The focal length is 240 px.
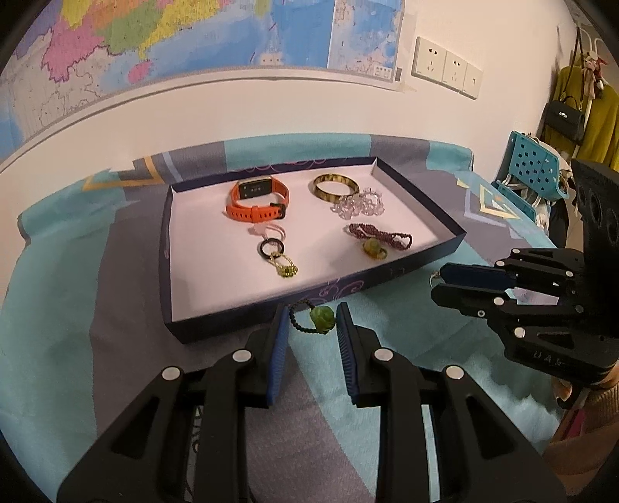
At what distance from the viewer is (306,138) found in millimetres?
352

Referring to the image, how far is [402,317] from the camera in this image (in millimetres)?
183

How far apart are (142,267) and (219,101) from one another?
245 mm

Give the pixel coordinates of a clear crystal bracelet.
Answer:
[359,205]

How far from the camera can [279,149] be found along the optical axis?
34.1 cm

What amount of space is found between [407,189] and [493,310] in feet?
0.746

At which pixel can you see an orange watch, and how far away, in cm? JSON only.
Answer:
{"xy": [257, 197], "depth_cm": 27.9}

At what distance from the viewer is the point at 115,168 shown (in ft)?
0.813

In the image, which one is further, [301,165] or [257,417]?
[301,165]

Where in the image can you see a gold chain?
(286, 267)

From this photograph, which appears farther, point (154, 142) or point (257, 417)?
point (154, 142)

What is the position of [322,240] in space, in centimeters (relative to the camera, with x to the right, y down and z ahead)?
(1.1, -0.9, 23.7)

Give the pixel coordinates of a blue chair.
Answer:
(530, 162)

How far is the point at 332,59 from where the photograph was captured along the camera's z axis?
0.925 feet

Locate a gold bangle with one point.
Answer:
(334, 187)

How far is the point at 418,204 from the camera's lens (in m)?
0.288

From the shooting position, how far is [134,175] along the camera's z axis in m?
0.264

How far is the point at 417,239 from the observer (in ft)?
0.839

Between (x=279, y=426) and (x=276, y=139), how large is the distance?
1.171 ft

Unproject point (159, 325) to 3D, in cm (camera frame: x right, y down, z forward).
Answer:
(-11.9, 6.0, 15.2)

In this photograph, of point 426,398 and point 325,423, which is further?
point 325,423

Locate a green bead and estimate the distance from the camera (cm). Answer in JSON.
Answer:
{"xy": [323, 317], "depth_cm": 12.2}

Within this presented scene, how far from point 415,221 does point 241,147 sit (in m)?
0.264
